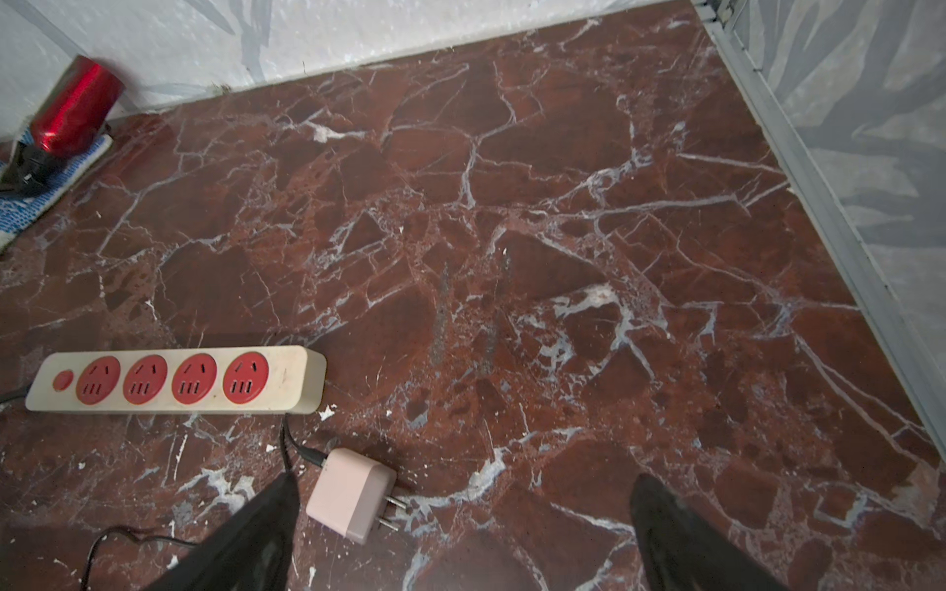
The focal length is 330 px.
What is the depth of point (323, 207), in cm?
34.7
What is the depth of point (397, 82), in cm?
40.0
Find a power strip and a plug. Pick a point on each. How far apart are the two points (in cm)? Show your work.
Power strip: at (234, 380), depth ~ 25.6 cm
Plug: at (350, 497), depth ~ 21.9 cm
Gap across the image ~ 12.0 cm
Depth gap = 25.6 - 21.9 = 3.7 cm
Distance = sqrt(gap across the image**2 + depth gap**2) = sqrt(12.0**2 + 3.7**2) = 12.6 cm
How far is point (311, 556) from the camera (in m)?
0.234
